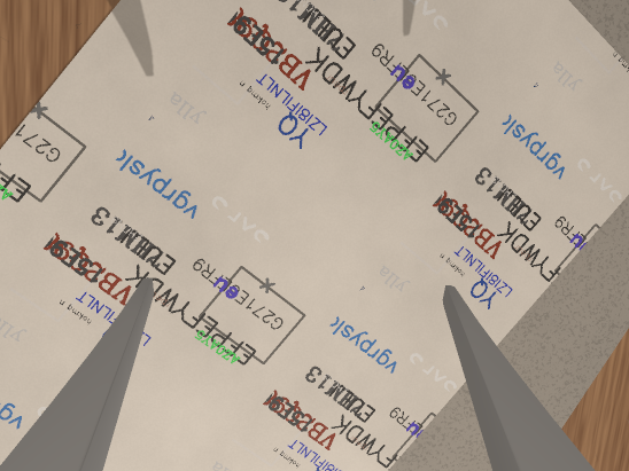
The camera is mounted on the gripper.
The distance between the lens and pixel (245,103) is 23 cm.
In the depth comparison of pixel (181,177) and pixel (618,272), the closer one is pixel (181,177).
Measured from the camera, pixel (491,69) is 24 cm away.
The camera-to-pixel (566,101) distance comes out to 25 cm.
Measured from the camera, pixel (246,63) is 22 cm away.
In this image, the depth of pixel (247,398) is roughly 26 cm.
